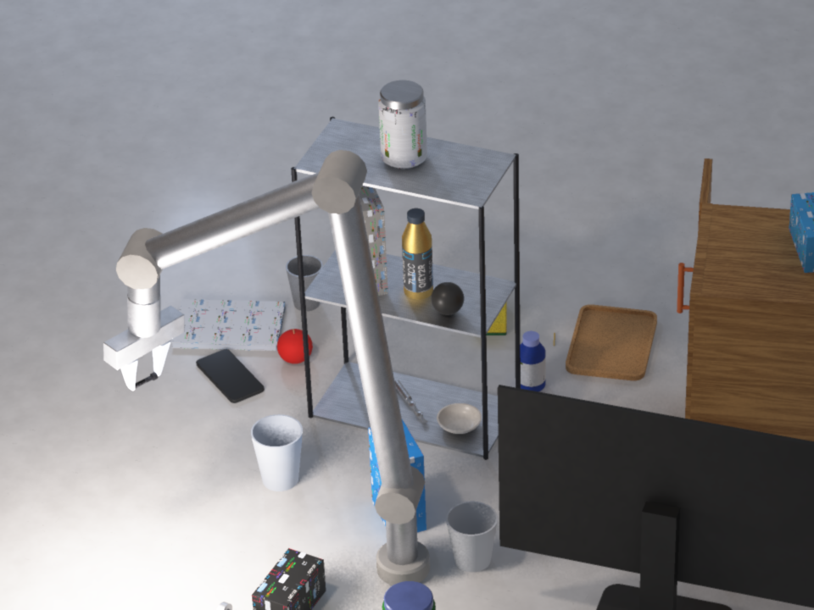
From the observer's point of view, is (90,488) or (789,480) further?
(90,488)

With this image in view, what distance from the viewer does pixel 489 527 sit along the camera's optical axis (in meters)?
4.533

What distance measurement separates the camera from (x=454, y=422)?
15.841ft

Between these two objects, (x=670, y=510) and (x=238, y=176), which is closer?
(x=670, y=510)

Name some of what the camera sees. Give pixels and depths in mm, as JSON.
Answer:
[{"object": "cup", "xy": [471, 535], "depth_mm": 4464}, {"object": "bottle", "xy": [417, 257], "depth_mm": 4630}]

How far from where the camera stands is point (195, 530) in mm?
4634

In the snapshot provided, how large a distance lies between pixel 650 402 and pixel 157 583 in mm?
963

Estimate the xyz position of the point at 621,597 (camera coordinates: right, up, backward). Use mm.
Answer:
(352, -480, -4455)

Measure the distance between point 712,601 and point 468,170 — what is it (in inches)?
32.21

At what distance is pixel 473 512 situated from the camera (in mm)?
4538

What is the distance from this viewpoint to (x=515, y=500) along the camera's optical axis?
170.25 inches

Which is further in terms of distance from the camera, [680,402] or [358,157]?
[680,402]

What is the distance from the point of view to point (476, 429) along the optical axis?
15.800 feet

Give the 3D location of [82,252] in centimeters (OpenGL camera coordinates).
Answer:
(-63.2, 10.3, -529.2)

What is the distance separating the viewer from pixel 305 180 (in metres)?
4.088

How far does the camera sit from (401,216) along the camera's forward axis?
535.4cm

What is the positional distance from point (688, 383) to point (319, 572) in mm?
678

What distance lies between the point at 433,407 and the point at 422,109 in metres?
0.640
